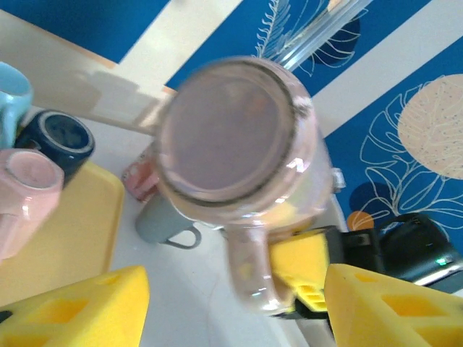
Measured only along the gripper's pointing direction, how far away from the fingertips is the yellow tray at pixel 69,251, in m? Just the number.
0.220
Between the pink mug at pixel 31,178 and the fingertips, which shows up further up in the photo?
the pink mug at pixel 31,178
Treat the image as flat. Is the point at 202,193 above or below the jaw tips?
above
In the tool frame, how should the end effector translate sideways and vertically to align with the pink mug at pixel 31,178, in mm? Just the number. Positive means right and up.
(-195, -50)
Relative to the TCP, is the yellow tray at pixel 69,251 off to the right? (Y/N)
N
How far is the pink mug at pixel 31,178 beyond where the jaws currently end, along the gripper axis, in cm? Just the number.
17.0
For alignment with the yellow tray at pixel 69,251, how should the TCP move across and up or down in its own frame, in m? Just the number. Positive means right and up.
(-0.217, -0.182)
